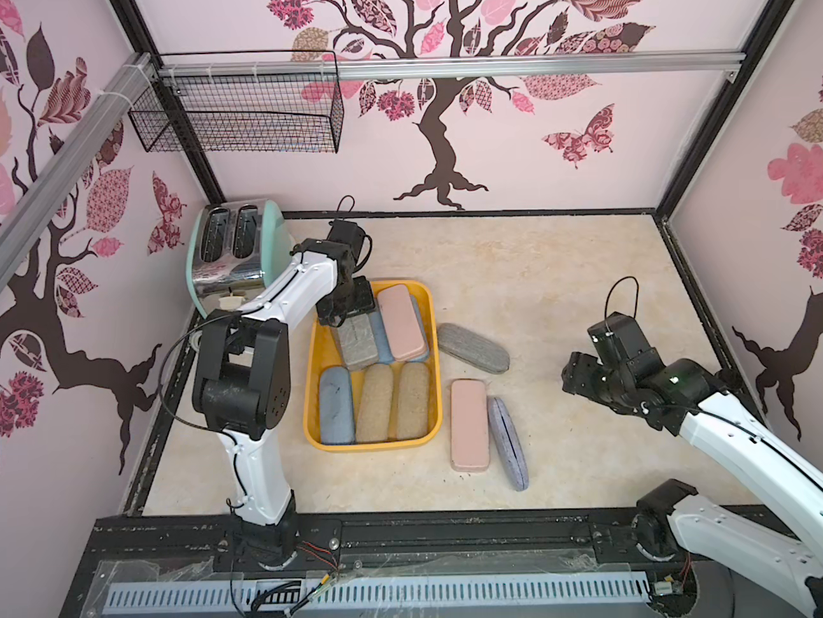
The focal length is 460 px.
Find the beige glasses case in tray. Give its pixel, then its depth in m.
(411, 402), 0.868 m
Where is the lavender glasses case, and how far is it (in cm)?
(505, 432), 81.2 cm
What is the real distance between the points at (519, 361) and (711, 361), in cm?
40.6
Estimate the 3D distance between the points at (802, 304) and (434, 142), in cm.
80.9
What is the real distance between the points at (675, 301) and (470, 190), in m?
0.56
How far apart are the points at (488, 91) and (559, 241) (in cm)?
41.6
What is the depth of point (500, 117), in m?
1.07
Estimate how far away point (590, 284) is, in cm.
109.8
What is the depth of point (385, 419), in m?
0.85
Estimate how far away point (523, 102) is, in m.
1.05
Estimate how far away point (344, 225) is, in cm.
80.4
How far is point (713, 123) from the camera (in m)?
1.04
